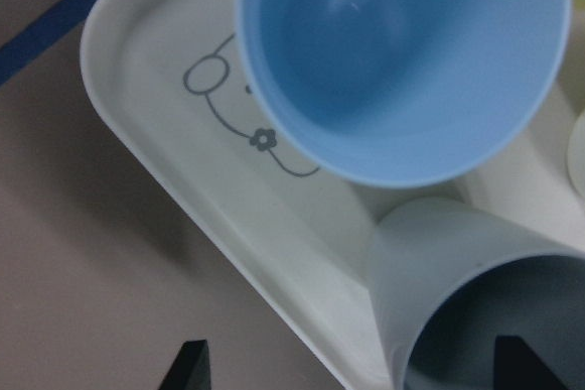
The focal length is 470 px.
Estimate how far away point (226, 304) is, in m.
0.196
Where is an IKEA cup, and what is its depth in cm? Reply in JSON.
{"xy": [364, 68], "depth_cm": 17.3}
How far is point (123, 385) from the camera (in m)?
0.200
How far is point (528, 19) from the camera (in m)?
0.104
